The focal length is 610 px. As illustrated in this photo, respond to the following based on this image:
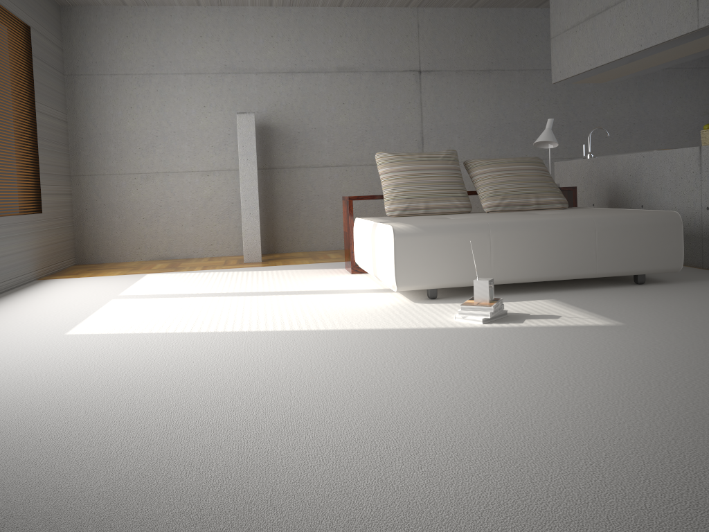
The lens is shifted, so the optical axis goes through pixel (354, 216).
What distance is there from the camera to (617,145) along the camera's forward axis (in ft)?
28.2

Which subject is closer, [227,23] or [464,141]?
[227,23]

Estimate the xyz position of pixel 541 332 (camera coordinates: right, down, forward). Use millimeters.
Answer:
(963, 592, 3147)

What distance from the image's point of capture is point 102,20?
746 cm

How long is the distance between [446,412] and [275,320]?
5.96ft

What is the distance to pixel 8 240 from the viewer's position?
5.52 metres

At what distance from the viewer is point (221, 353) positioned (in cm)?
298

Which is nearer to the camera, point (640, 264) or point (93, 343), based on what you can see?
point (93, 343)

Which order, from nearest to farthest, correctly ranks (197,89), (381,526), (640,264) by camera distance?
1. (381,526)
2. (640,264)
3. (197,89)

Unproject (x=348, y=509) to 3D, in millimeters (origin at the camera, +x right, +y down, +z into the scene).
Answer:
(-14, 705, 1475)

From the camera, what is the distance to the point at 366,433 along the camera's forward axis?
1.93 metres

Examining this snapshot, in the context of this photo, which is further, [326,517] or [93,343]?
[93,343]

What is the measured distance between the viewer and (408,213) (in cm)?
535

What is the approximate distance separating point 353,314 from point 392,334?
605 millimetres

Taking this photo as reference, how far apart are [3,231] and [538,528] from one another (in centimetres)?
540

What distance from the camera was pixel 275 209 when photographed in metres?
7.87

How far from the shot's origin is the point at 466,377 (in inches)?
96.8

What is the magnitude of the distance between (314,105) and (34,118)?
3.24m

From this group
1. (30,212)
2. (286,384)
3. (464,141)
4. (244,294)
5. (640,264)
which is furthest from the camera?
(464,141)

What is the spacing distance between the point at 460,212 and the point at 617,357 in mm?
2878

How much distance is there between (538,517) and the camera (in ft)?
4.61

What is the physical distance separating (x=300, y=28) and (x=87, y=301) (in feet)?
15.1

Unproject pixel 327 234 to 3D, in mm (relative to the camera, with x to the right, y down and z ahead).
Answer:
(-357, 228, 7989)
